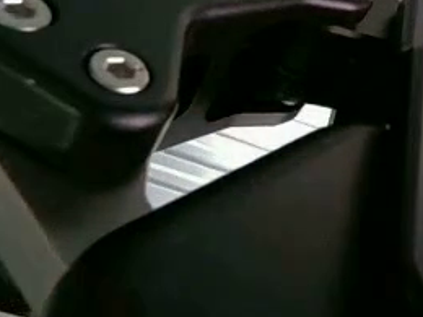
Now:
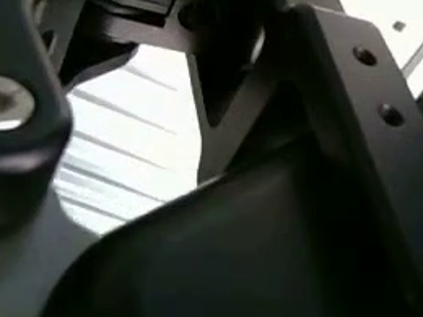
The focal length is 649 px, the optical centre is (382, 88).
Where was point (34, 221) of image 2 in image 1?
on the gripper
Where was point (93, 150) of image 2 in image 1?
hidden
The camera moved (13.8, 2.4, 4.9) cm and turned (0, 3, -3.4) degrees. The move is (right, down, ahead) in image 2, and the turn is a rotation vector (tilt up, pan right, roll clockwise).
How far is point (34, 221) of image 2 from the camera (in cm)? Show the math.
Match in image 1: it moves with the camera, so can't triangulate
Depth ≈ 6.6 cm
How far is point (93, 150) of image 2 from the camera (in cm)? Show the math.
Match in image 1: hidden, so can't triangulate
Depth ≈ 47.0 cm
